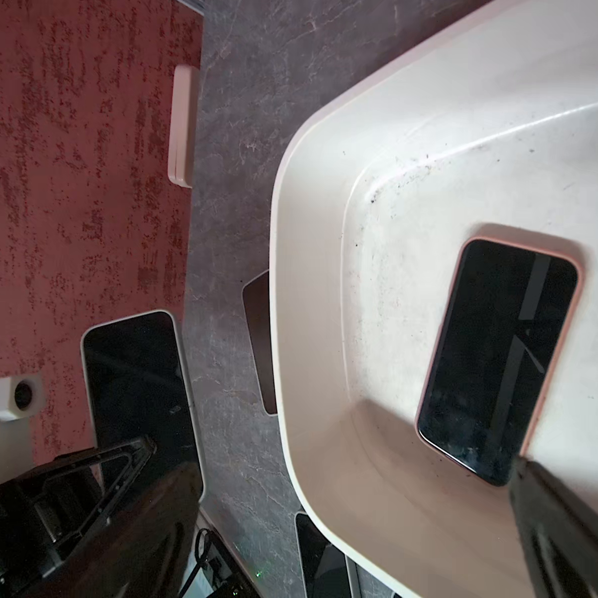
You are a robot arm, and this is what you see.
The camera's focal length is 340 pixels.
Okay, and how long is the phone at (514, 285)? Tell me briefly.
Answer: 15.3 cm or so.
